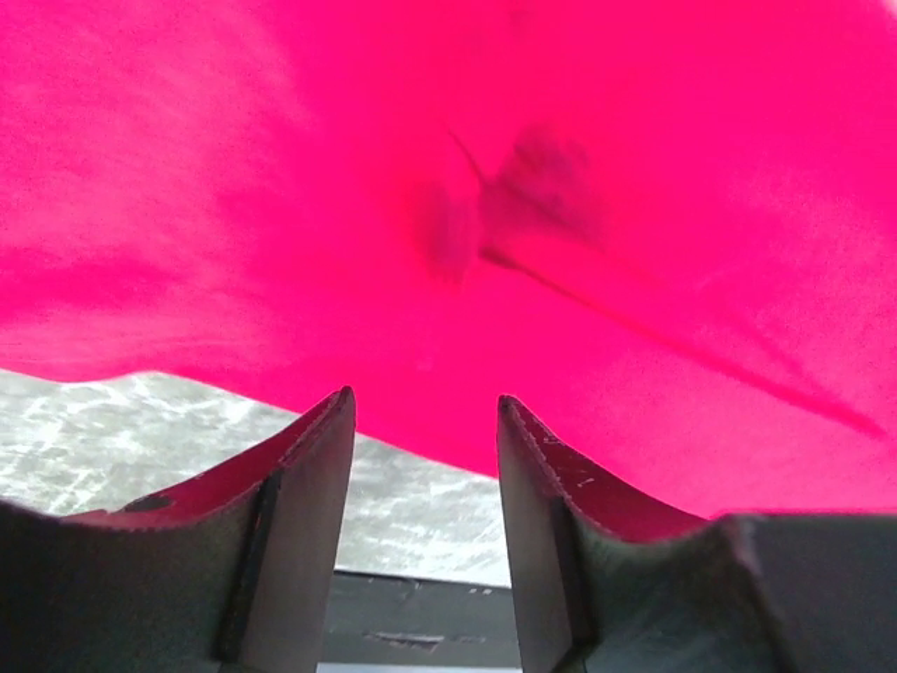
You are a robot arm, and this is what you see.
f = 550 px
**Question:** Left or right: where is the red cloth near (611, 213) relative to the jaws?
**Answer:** right

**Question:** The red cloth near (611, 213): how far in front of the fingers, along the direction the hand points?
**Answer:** around 3.1 inches

